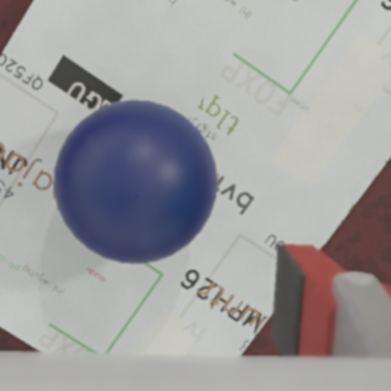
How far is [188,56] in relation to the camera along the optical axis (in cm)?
25.7

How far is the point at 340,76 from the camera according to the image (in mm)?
262

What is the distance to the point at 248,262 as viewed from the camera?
0.272m

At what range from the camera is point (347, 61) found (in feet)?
0.858

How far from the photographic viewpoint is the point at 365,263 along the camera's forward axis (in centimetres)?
29.3

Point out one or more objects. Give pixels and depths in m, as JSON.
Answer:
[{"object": "book", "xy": [219, 39], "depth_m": 0.257}, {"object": "ball", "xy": [135, 182], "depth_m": 0.206}]

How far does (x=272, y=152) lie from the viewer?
265 mm

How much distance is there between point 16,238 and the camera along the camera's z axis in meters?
0.264
